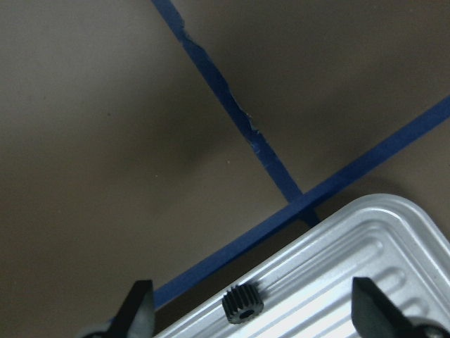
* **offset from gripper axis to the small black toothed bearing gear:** left by 0.1 inches, then down by 0.8 inches
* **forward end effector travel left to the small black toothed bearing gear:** 0.7 inches
